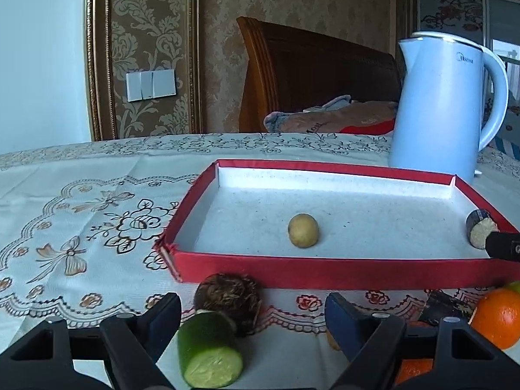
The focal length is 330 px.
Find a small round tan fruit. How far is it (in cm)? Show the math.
Pixel: (303, 228)
Opposite edges: (303, 213), (303, 247)
Span in the image = 247 - 213 = 34 px
Physical span ≈ 2.9 cm
Distance = focal length · physical span / span in the image = 330 · 2.9 / 34 = 28.1 cm
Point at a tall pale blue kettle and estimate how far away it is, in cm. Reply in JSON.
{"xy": [438, 133], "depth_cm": 40.4}
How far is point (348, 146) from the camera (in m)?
0.598
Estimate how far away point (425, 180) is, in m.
0.373
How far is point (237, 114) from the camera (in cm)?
130.4
